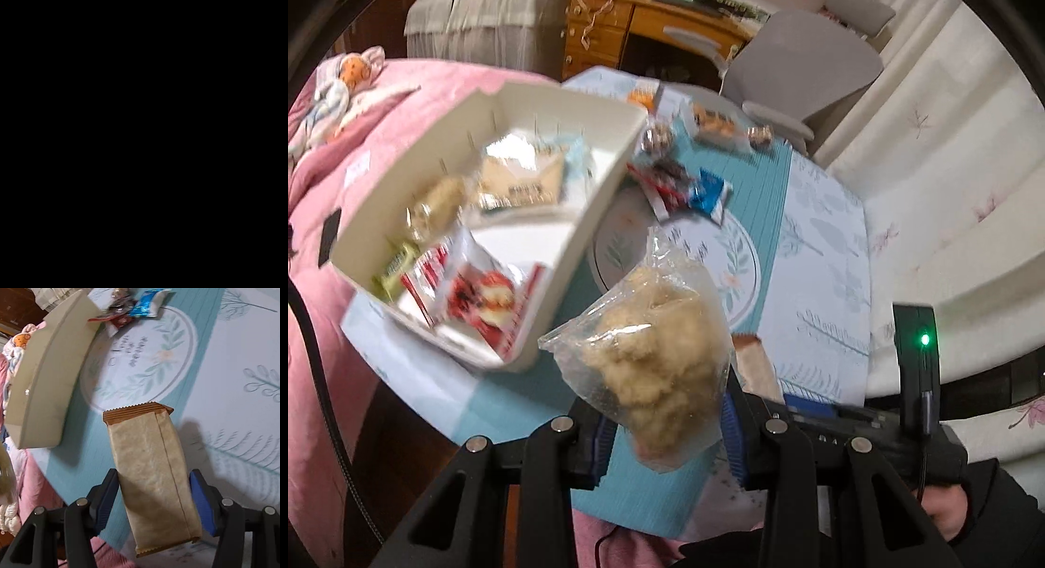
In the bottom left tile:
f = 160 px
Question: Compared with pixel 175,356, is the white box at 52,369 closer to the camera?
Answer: No.

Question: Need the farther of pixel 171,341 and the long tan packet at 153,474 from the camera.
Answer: Pixel 171,341.

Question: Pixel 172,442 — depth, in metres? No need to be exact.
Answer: Around 0.12 m.

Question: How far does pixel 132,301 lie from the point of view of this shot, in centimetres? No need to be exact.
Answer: Around 22 cm.

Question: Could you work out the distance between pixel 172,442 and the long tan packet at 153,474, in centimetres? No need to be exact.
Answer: Around 3 cm.

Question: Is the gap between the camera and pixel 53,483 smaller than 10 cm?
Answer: No.

